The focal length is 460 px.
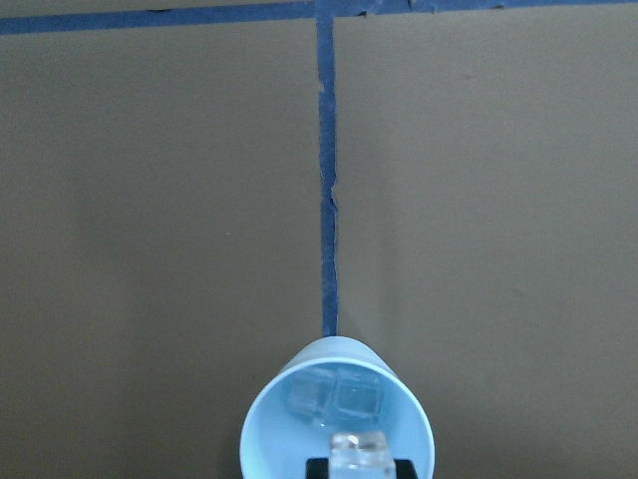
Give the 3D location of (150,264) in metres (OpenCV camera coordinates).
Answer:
(-0.099, 0.016, 0.269)

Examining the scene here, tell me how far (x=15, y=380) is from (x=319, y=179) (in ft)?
0.715

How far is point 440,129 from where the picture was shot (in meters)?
0.259

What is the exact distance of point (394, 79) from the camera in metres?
0.260

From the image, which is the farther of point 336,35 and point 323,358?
point 336,35

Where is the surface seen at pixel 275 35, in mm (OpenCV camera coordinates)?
(-25, -116, 263)

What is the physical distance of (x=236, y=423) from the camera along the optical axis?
0.269 metres

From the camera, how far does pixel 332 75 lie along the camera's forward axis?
26.2 centimetres

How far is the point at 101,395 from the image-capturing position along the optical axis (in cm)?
27.2

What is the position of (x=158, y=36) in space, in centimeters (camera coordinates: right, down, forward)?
(-9.4, -11.7, 26.6)

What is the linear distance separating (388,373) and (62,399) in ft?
0.679

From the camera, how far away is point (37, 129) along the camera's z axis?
0.271 metres

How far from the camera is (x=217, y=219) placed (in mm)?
267

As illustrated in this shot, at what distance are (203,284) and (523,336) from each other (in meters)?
0.185

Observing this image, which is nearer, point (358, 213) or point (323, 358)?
point (323, 358)

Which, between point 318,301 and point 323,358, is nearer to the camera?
point 323,358

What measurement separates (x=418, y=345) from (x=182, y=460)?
0.153m

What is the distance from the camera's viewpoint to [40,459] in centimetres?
27.5

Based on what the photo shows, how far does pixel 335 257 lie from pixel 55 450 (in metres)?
0.204

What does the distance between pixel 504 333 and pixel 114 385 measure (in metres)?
0.229

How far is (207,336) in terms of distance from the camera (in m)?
0.269
